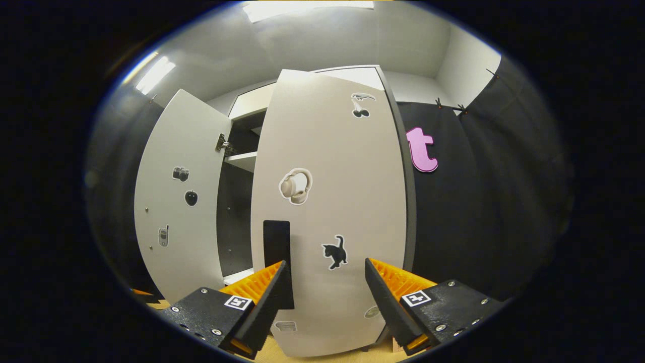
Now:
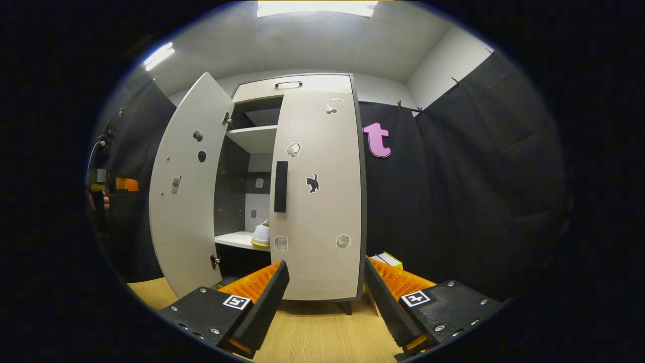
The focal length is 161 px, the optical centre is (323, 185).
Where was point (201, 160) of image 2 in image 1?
[192, 203]
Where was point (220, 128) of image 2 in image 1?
[214, 157]
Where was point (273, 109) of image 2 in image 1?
hidden
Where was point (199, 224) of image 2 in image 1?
[203, 267]
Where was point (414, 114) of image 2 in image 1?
[456, 113]
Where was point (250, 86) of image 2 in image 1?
[249, 96]
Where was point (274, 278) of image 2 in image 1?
on the gripper
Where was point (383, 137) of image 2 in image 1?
[427, 145]
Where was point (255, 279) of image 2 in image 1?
on the gripper
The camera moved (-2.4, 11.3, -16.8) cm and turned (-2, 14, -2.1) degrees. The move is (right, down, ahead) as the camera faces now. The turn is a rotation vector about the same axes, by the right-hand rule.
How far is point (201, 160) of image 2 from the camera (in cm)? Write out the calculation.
In image 1: (192, 203)
Lens distortion: too large to triangulate
Depth ~ 38.4 cm
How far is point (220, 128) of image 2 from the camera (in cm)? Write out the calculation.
In image 1: (214, 157)
Lens distortion: too large to triangulate
Depth ~ 45.9 cm
